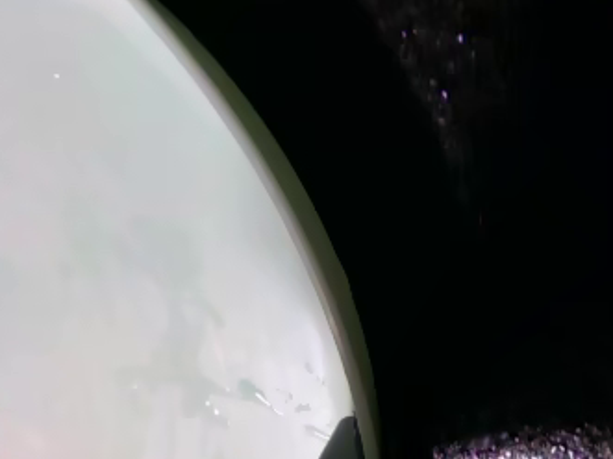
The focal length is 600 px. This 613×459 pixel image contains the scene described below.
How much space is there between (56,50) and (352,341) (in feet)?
0.217

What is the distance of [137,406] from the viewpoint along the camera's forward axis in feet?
0.389

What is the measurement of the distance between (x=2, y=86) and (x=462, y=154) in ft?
0.258

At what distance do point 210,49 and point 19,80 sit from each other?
3.6cm

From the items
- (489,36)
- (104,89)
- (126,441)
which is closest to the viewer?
(489,36)

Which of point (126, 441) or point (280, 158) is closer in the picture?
point (280, 158)

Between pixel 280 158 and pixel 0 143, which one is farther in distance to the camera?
pixel 0 143

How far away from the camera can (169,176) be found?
0.325 ft

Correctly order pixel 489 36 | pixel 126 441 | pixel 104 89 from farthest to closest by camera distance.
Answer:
pixel 126 441
pixel 104 89
pixel 489 36

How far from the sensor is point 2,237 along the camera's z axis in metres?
0.121

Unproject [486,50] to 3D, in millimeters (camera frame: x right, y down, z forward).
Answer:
(24, -24, 80)

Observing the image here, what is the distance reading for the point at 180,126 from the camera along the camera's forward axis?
9.5 centimetres

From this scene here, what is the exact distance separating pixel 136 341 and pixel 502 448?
0.067m

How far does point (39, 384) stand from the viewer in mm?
130

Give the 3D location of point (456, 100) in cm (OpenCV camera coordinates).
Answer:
(2.1, -1.8, 8.3)

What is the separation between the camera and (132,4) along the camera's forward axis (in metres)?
0.092

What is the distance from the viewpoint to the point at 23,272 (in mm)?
122

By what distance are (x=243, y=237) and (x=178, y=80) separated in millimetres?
26

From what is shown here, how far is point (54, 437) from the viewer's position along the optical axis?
0.440 feet

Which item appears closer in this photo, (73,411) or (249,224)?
(249,224)

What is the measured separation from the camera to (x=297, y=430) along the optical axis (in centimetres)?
10.2

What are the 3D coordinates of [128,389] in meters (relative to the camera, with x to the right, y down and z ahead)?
(-0.034, 0.031, 0.118)
